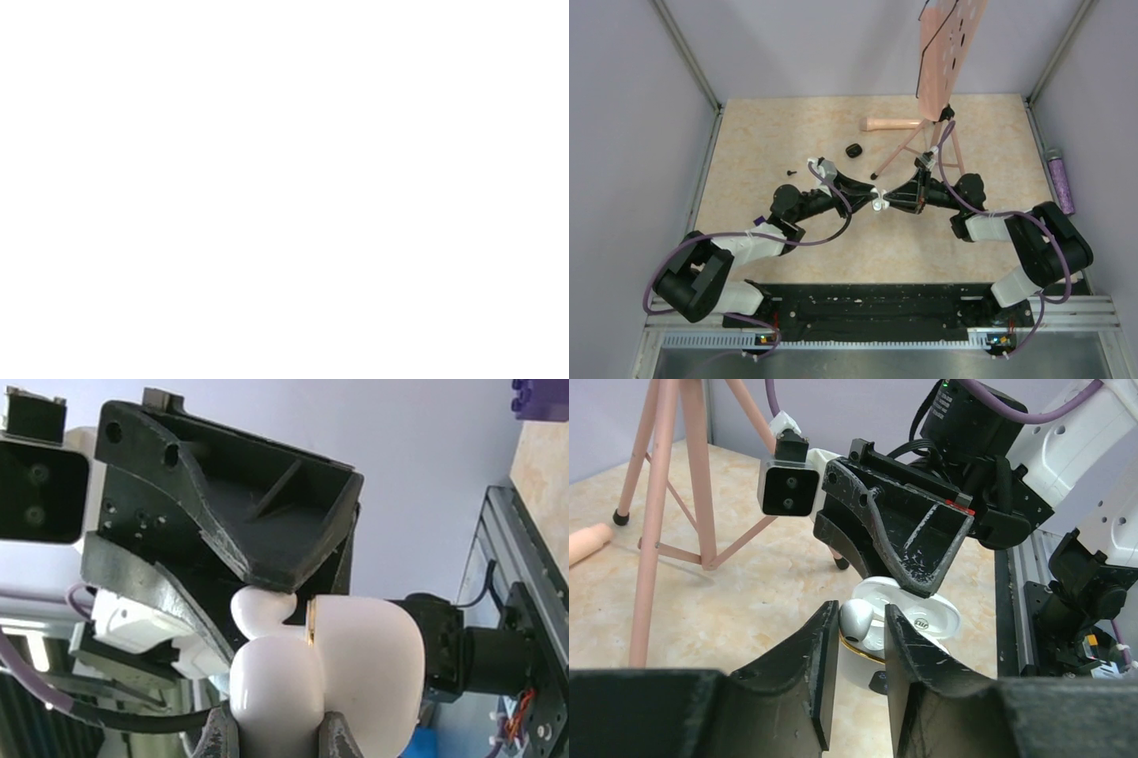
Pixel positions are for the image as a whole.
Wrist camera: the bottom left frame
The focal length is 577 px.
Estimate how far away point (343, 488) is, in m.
0.20
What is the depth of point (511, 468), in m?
0.67
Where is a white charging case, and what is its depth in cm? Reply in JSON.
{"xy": [351, 678], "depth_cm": 13.2}
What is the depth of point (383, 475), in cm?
75.6
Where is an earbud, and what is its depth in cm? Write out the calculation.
Pixel: (261, 608)
Opposite edges: (230, 698), (418, 702)
Size in pixels = sqrt((418 - 230)^2 + (702 - 698)^2) = 188 px
True size: about 4.4 cm
Depth = focal length * true size / size in pixels = 577 * 4.4 / 188 = 13.5 cm
